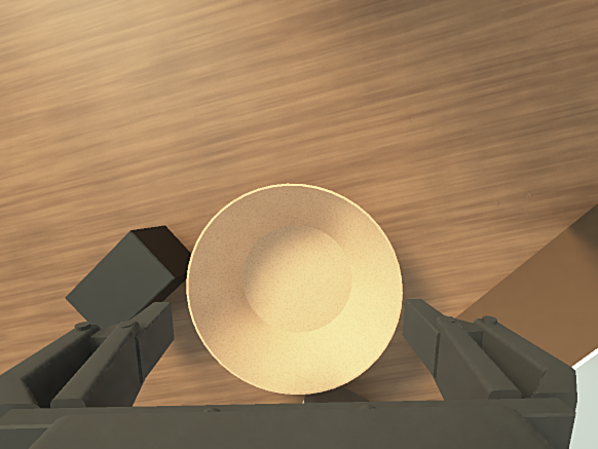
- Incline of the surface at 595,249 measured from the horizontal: 90 deg
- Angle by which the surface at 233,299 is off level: 51 deg
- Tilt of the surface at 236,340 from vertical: 37 deg
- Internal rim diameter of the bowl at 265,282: 0.130 meters
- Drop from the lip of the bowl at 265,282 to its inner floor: 0.035 meters
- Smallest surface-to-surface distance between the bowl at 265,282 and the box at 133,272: 0.005 meters
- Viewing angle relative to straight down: 6 deg
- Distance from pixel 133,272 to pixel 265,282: 0.086 meters
